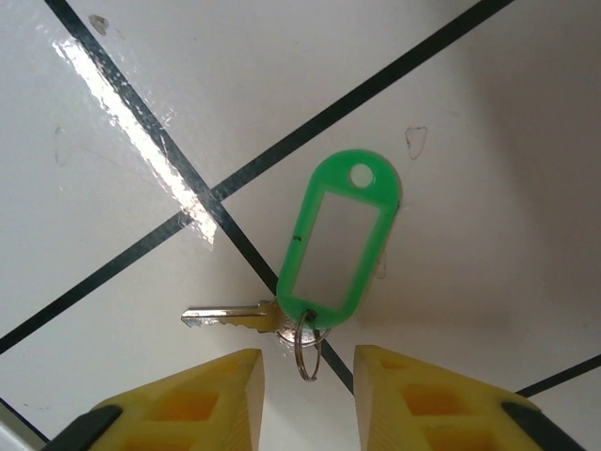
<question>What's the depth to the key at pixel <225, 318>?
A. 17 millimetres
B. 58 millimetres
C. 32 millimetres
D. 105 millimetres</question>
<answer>D</answer>
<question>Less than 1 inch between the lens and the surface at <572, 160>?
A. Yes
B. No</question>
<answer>B</answer>
